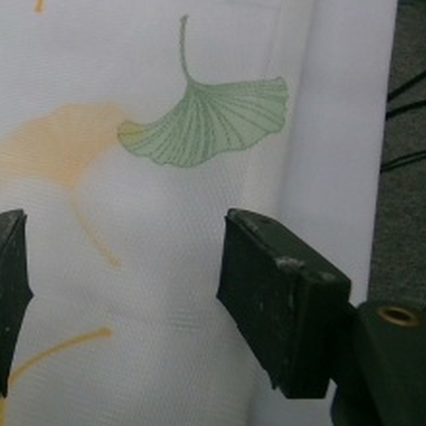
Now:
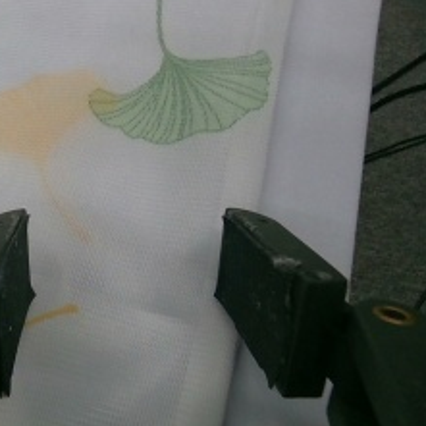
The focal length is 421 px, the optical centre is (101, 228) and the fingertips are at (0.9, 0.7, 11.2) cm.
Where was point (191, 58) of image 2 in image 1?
[213, 83]
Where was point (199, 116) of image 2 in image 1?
[221, 137]
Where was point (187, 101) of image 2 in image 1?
[210, 123]
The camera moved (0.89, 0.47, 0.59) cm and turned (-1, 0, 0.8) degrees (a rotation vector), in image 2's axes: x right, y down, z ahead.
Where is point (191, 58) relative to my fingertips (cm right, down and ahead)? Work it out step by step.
In image 1: (213, 83)
Lens distortion: small
With the camera's turn undone = (213, 83) rotated by (1, 0, -0.8) degrees = (212, 73)
Shift in x = 212 - 191 = 21 px
Pixels from centre = 212 - 101 = 111 px
Depth = (focal length · move right - pixels from centre · move ahead) / shift = (421 · 0.89 - 111 · 0.59) / 21 = (374.69 - 65.49) / 21 = 309.2 / 21 = 14.7 cm
Right of the camera = (x - centre x) · depth / focal length = (191 - 101) · 14.7 / 421 = 3.1 cm
Down from the camera = (y - centre y) · depth / focal length = (58 - 228) · 14.7 / 421 = -5.9 cm
From the fingertips = (right, down, depth) - fingertips = (3.1, -5.9, 14.7) - (0.9, 0.7, 11.2) = (2.2, -6.6, 3.5) cm
Between the fingers? no
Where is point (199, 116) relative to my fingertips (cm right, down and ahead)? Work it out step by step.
In image 1: (221, 137)
Lens distortion: small
With the camera's turn undone = (221, 137) rotated by (1, 0, -0.8) degrees = (220, 128)
Shift in x = 220 - 199 = 21 px
Pixels from centre = 220 - 101 = 119 px
Depth = (focal length · move right - pixels from centre · move ahead) / shift = (421 · 0.89 - 119 · 0.59) / 21 = (374.69 - 70.21) / 21 = 304.48 / 21 = 14.5 cm
Right of the camera = (x - centre x) · depth / focal length = (199 - 101) · 14.5 / 421 = 3.4 cm
Down from the camera = (y - centre y) · depth / focal length = (116 - 228) · 14.5 / 421 = -3.9 cm
From the fingertips = (right, down, depth) - fingertips = (3.4, -3.9, 14.5) - (0.9, 0.7, 11.2) = (2.5, -4.6, 3.3) cm
Between the fingers? no
